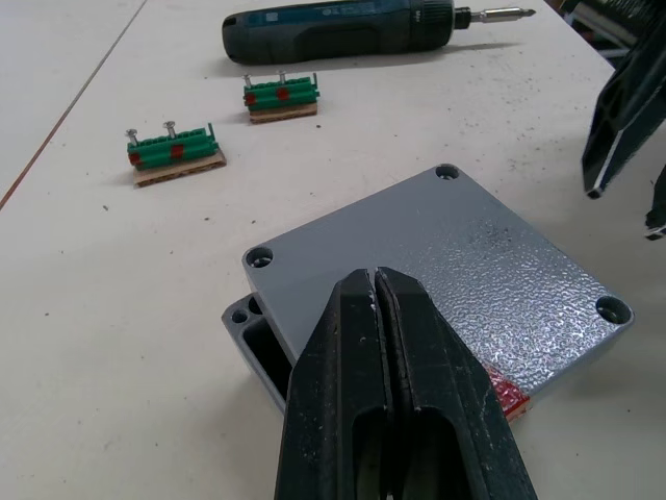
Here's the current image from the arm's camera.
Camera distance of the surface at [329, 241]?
12.7 centimetres
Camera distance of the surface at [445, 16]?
28.9 centimetres
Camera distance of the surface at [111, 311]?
17.1 centimetres
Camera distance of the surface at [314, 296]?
11.4 centimetres
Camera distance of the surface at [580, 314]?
10.5 centimetres
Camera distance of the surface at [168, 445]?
13.5 centimetres
